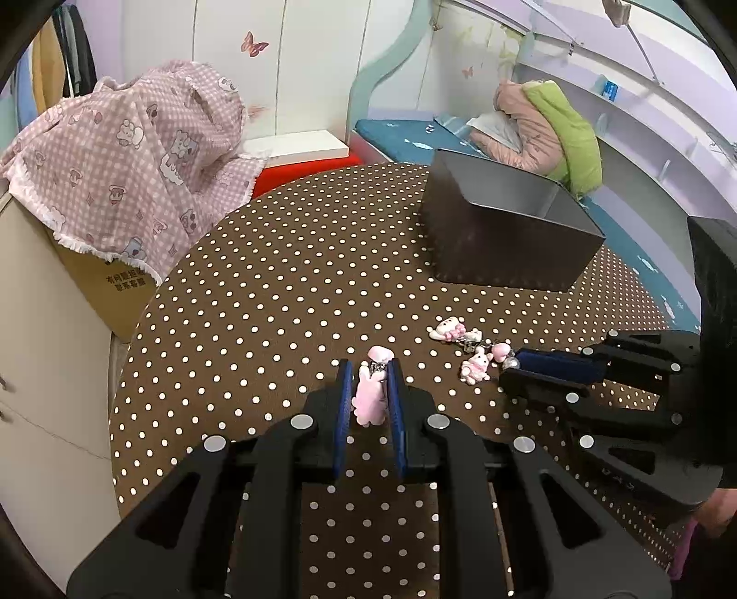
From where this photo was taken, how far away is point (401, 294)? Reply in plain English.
About 19.0cm.
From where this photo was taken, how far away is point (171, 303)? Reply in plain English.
About 15.8cm.
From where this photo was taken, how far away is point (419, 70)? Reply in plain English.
About 115.9cm.
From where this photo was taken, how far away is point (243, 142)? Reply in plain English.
About 94.0cm.
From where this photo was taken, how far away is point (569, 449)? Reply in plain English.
About 12.5cm.
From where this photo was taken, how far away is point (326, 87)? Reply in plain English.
About 109.1cm.
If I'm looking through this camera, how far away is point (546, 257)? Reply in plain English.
Looks like 18.4cm.
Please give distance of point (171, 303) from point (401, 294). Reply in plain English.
Roughly 15.9cm in a straight line.
